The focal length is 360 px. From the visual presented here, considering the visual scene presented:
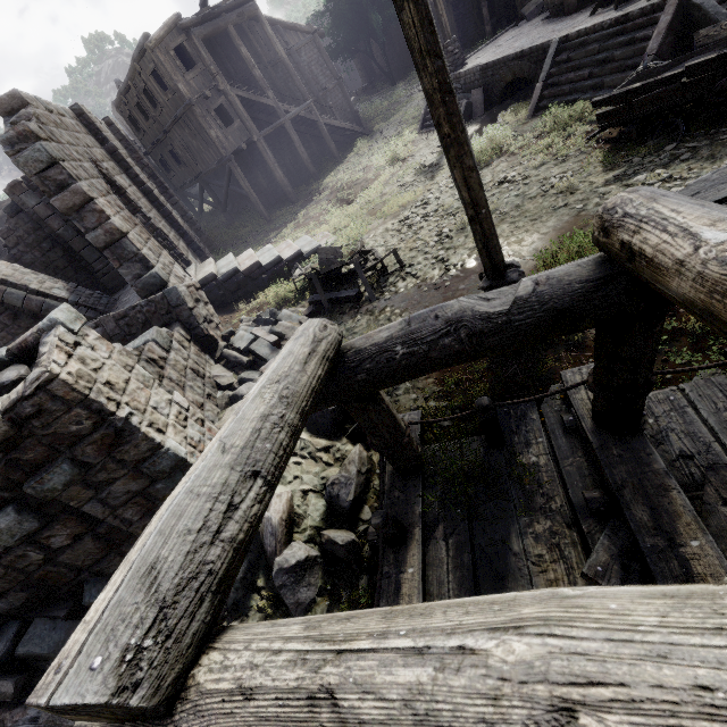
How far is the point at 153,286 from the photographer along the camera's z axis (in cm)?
950

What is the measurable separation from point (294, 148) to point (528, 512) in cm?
2740

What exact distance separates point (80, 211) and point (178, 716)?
36.0 ft

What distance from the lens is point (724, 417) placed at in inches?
138

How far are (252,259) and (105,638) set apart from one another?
43.9 ft

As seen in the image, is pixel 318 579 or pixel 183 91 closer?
pixel 318 579

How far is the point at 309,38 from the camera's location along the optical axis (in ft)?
80.2

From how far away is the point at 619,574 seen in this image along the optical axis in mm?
2996

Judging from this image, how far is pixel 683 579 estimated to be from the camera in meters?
2.75

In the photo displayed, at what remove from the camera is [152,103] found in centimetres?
2097

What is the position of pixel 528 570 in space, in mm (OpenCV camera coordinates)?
(1578, 1979, 3471)

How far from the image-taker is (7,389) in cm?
418

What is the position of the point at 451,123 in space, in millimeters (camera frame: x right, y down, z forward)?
(955, -2606, 3943)

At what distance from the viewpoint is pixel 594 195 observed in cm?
759

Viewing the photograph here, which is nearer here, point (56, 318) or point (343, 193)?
point (56, 318)

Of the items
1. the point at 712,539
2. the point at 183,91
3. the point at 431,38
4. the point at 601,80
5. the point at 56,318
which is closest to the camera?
the point at 712,539

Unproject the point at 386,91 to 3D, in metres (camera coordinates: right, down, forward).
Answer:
(2.23, -26.03, 34.78)

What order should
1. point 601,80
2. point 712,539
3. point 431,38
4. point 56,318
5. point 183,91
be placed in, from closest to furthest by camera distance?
point 712,539
point 431,38
point 56,318
point 601,80
point 183,91

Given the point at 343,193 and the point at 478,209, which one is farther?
the point at 343,193

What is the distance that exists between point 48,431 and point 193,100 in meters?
21.1

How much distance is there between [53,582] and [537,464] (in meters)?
6.68

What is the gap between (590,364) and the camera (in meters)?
4.61

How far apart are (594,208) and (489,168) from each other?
5.05m
